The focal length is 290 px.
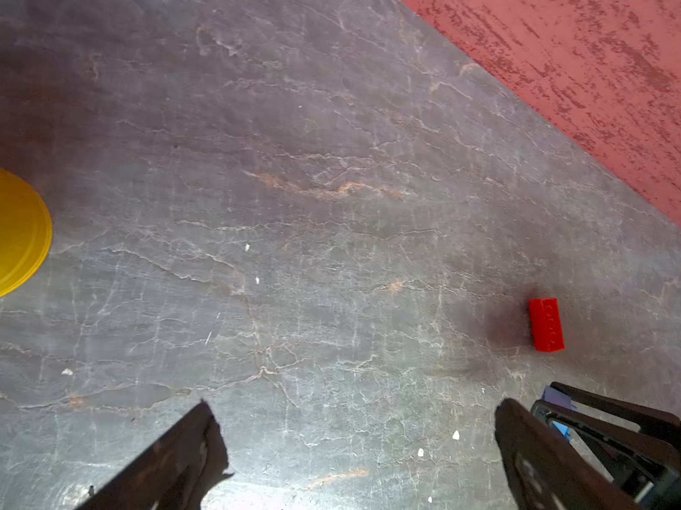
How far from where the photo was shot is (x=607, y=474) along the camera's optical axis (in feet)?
1.014

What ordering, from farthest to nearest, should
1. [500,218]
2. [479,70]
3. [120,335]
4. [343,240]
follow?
1. [479,70]
2. [500,218]
3. [343,240]
4. [120,335]

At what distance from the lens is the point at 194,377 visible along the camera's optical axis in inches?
9.17

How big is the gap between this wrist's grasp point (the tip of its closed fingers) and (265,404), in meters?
0.181

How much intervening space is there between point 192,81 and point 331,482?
359mm

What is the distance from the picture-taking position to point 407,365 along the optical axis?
301mm

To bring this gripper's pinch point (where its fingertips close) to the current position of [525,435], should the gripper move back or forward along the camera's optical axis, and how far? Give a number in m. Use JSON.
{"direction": "back", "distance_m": 0.019}

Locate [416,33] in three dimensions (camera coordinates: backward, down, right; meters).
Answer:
(-0.378, -0.279, 0.102)

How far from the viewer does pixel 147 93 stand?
25.1 centimetres

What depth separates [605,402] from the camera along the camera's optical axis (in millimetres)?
221

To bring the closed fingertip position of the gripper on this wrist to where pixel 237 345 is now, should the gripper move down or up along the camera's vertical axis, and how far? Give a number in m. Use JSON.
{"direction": "down", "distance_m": 0.021}

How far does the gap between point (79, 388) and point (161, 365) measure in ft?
0.156

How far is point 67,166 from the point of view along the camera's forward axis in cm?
22.5

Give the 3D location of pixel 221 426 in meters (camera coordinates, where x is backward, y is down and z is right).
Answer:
(-0.234, 0.127, -0.093)

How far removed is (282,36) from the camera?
30.5 centimetres

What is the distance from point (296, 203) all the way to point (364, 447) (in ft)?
0.748

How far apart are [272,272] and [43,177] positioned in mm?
173

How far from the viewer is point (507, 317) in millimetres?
363

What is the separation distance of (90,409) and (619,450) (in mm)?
358

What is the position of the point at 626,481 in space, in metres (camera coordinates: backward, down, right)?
(-0.182, 0.143, 0.192)

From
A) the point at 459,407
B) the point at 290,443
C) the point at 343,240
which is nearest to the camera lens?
the point at 290,443

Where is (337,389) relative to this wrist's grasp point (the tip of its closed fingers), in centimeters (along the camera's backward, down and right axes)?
(-17.6, 6.8, -0.8)

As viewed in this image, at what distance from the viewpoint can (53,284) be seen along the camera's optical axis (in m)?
0.212

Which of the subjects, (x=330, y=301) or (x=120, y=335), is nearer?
(x=120, y=335)

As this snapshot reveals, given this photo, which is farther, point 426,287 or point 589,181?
point 589,181

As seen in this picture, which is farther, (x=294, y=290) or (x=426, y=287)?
(x=426, y=287)

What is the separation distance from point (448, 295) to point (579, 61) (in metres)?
0.359
